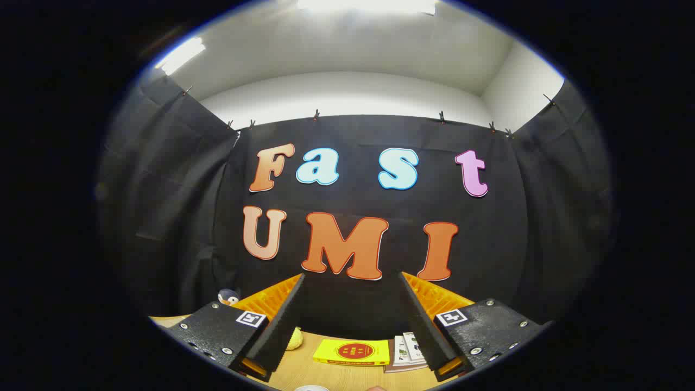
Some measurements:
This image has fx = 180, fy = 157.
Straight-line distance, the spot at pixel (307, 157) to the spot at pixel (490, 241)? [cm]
Close to 104.0 cm.

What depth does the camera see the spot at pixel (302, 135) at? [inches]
Somewhere near 38.2 in.

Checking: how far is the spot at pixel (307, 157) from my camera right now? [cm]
The spot at pixel (307, 157) sits about 90.2 cm away.

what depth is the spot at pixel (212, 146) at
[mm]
Maybe 909 mm.

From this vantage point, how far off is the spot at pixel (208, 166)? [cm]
Around 90.0 cm.

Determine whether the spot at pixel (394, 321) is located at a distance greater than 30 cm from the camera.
yes

